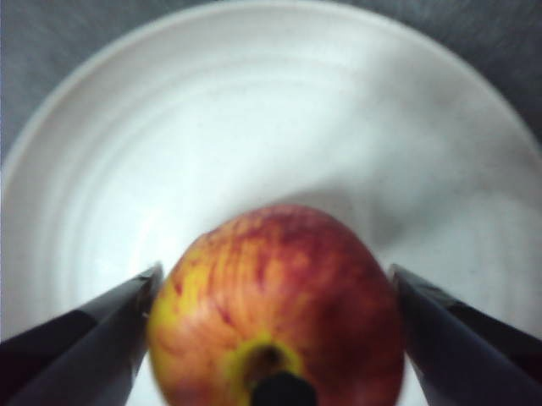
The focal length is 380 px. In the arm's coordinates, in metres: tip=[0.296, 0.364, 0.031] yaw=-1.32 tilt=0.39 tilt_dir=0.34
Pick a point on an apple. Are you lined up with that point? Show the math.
Apple: at (279, 305)
Going straight down, the gripper lands at: (277, 275)
Error right in the image ≈ 0.002 m
Error up in the image ≈ 0.004 m
Image right, in the arm's axes = (cos(yaw), sin(yaw)) = (cos(-1.32), sin(-1.32)) = (0.248, -0.969)
Image up, in the arm's axes = (-sin(yaw), cos(yaw)) = (0.969, 0.248)
Move = error right × image right + error up × image up = 0.002 × (0.248, -0.969) + 0.004 × (0.969, 0.248) = (0.004, -0.001) m
Goal = tip + move = (0.296, 0.364) + (0.004, -0.001) = (0.300, 0.363) m
Length of the move = √(0.004² + (-0.001)²) = 0.004 m
Lined up (within 0.02 m)? 0.004 < 0.02, so yes
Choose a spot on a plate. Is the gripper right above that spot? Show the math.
Plate: at (127, 128)
Going straight down, the gripper lands at: (277, 275)
Error right in the image ≈ -0.054 m
Error up in the image ≈ 0.052 m
Image right, in the arm's axes = (cos(yaw), sin(yaw)) = (cos(-1.32), sin(-1.32)) = (0.248, -0.969)
Image up, in the arm's axes = (-sin(yaw), cos(yaw)) = (0.969, 0.248)
Move = error right × image right + error up × image up = -0.054 × (0.248, -0.969) + 0.052 × (0.969, 0.248) = (0.037, 0.065) m
Goal = tip + move = (0.296, 0.364) + (0.037, 0.065) = (0.333, 0.429) m
Length of the move = √(0.037² + 0.065²) = 0.075 m
Lined up (within 0.02 m)? 0.075 ≥ 0.02, so no
